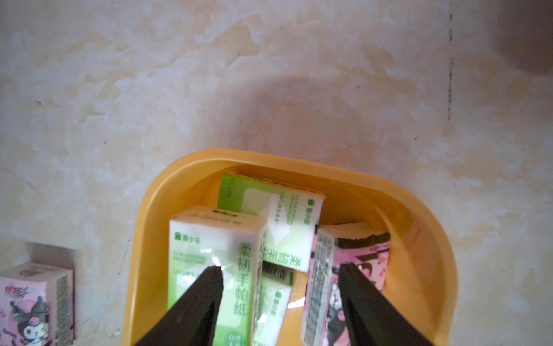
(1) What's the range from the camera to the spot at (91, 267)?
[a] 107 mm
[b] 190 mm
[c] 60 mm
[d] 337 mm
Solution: b
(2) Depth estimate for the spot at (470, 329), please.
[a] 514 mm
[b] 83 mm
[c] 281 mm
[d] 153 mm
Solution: d
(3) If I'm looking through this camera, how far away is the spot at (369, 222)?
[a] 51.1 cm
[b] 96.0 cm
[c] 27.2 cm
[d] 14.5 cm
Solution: d
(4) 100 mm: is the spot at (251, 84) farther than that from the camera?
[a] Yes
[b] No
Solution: a
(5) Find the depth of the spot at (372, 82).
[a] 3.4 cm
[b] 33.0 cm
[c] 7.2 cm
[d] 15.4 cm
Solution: d
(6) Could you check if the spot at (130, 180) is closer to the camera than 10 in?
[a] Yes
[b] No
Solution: a
